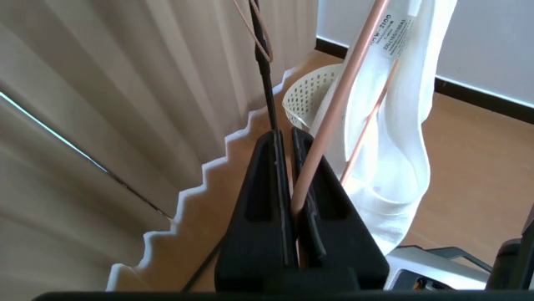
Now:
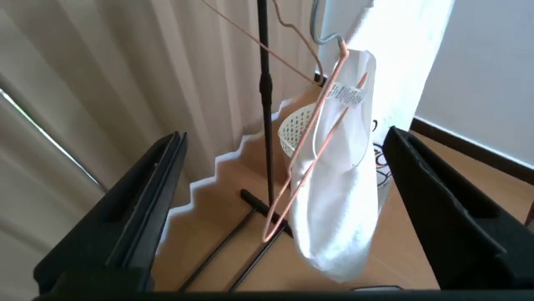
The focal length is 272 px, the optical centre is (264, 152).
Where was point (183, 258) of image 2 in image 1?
[203, 237]
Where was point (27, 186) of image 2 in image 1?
[42, 182]
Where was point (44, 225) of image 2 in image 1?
[65, 217]
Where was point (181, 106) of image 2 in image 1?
[181, 87]
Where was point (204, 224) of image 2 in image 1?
[219, 203]
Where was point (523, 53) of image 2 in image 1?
out of view
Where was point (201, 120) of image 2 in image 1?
[204, 100]
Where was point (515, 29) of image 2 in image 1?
out of view
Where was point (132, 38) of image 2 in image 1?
[119, 19]
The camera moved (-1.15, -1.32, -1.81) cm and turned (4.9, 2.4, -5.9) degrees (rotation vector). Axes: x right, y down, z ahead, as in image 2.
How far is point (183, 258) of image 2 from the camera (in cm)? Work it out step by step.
Same point in image 1: (203, 237)
Lens distortion: small
With the camera's turn undone = (203, 237) rotated by (-4.9, -2.4, 5.9) degrees = (179, 257)
Disparity in x = 179 − 183 = -4 px, too small to triangulate
Depth by eye ≈ 120.3 cm
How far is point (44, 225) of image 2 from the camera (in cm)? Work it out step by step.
Same point in image 1: (65, 217)
Lens distortion: small
With the camera's turn undone = (65, 217) rotated by (-4.9, -2.4, 5.9) degrees = (35, 222)
Disparity in x = 35 − 44 = -9 px, too small to triangulate
Depth by eye ≈ 79.4 cm
